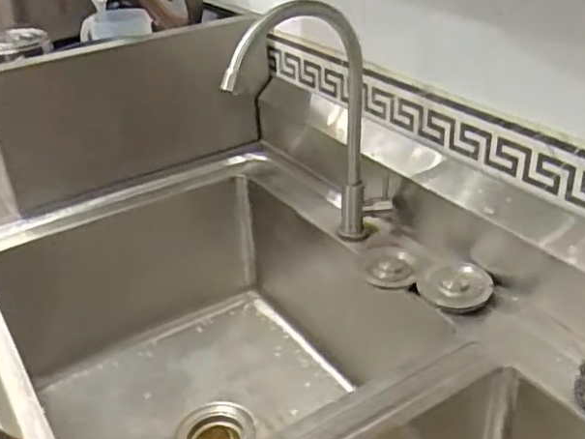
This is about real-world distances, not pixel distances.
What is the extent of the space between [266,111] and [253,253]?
246 mm

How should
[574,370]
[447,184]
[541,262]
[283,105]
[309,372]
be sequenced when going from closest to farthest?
[574,370]
[541,262]
[447,184]
[309,372]
[283,105]

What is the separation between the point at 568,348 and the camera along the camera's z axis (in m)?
0.678

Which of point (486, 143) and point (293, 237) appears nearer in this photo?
point (486, 143)

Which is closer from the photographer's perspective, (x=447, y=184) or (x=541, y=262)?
(x=541, y=262)

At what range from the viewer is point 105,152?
1127 millimetres

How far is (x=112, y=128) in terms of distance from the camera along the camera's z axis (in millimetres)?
1116

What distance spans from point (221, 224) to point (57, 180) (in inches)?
11.34

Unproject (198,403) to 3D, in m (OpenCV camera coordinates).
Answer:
(-0.139, 0.272, 0.992)

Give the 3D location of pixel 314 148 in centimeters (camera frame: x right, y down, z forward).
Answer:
(3.6, -11.5, 106.8)

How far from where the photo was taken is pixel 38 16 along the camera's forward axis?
1.603 m

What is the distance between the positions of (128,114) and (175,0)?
27.6cm

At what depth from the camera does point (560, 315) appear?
0.712 metres

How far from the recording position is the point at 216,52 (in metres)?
1.038

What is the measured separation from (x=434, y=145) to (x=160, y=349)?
549mm

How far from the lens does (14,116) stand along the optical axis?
106.2 centimetres

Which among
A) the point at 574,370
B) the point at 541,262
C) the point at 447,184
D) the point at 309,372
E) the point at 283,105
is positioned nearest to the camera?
the point at 574,370

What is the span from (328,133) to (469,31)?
11.85 inches

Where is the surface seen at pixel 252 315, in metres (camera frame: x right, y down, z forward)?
(-0.067, 0.164, 1.135)

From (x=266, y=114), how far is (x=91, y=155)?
305mm

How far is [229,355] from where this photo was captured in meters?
1.052

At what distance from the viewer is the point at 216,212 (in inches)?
42.97
